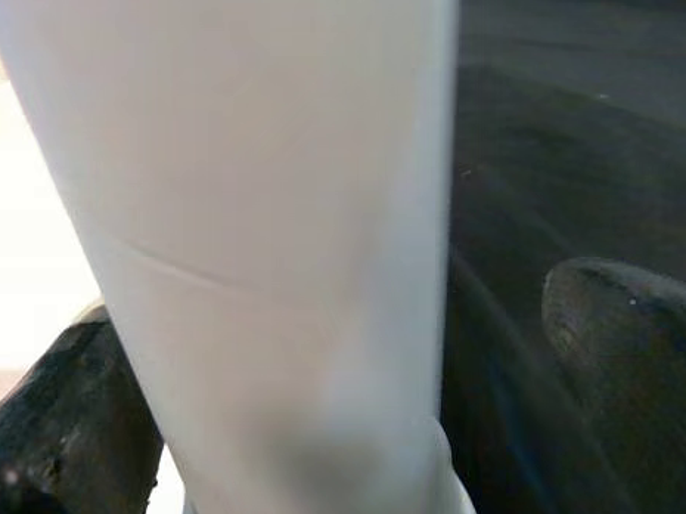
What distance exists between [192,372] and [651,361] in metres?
0.06

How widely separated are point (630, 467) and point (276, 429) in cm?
4.4

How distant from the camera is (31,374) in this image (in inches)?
2.66

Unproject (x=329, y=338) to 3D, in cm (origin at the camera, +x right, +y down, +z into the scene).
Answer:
(-0.1, 0.8, 6.1)

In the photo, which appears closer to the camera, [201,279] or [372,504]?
[201,279]

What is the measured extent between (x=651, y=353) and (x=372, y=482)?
0.124ft

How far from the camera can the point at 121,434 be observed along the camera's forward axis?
7.0 centimetres

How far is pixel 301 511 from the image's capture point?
7.4cm

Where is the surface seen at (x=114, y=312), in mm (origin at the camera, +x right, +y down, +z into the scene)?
(-27, 7, 71)

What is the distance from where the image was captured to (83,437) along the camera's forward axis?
0.212 ft

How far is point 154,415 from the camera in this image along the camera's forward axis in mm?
75

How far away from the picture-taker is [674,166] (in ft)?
0.90

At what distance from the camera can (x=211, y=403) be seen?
0.223 ft

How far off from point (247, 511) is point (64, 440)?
25 mm

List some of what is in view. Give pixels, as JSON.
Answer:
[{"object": "white round plastic leg", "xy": [257, 173]}]

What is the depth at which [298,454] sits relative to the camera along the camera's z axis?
69 mm
